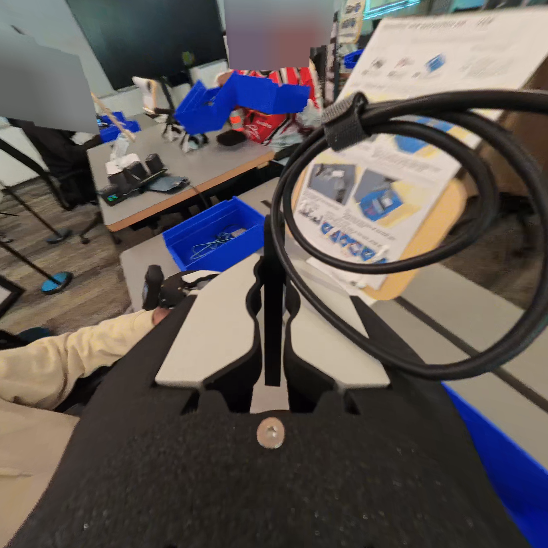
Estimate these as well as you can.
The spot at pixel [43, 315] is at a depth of 180.0 centimeters.
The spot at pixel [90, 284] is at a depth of 196.0 centimeters.
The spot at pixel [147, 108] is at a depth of 203.6 centimeters.
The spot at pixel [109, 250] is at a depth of 225.1 centimeters.
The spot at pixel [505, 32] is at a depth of 31.5 centimeters.
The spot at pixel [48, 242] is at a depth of 252.6 centimeters.
